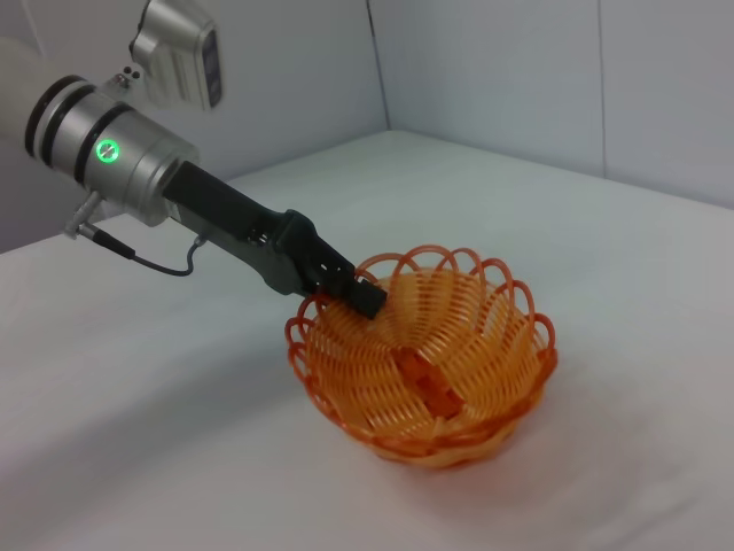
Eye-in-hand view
Based on this photo, what's the distance between the basket at <459, 441> and the spot at <688, 247>? -> 285 mm
How far is the spot at <147, 189> from me, looking through this camera? -> 357 mm
Looking at this photo, is the spot at <124, 24> farther from the camera than the basket at <459, 441>? True or false? -> true
How far away does the spot at <246, 25> sit from the point where this was shot? -> 852 mm
Straight-line distance, the spot at <165, 160> to the spot at <554, 260>? -> 293 mm
